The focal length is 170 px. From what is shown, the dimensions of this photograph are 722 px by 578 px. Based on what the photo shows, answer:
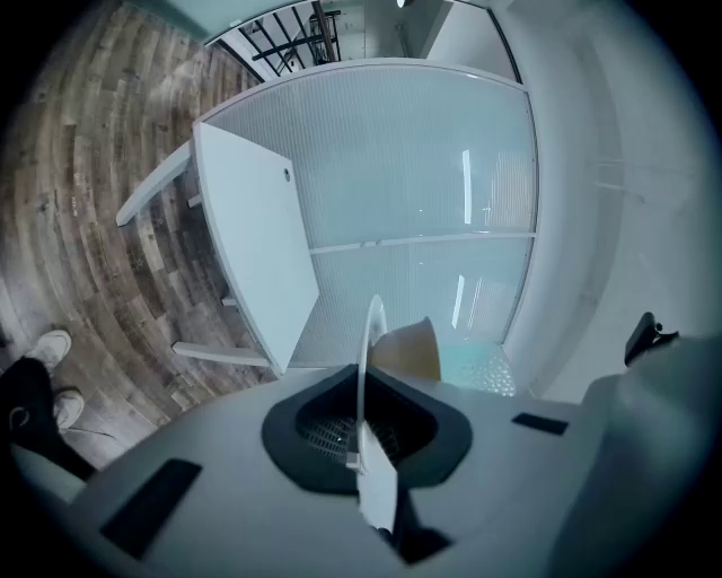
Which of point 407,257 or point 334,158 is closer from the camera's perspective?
point 334,158

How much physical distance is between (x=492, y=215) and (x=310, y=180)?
1.20m

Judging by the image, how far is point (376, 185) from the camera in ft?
2.97

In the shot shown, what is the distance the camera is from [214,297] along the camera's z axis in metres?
1.03

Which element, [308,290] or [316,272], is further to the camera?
[316,272]

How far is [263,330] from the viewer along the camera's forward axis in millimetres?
490

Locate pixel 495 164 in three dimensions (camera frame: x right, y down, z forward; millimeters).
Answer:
(876, -799, 787)

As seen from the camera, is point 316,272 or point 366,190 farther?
point 316,272

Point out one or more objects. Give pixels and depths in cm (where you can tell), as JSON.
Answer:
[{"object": "white table", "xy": [255, 248], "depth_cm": 49.1}, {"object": "frosted glass wall", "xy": [429, 182]}]

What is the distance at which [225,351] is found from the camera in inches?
21.99

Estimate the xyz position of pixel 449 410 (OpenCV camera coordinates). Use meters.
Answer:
(0.034, 0.048, 0.053)

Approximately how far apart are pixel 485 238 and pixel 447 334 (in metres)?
0.85

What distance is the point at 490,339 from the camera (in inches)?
56.43

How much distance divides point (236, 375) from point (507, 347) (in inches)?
105.83

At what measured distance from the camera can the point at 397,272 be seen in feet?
3.73

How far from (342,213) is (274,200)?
450 millimetres

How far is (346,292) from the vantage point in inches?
47.43

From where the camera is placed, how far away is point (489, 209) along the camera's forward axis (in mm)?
924
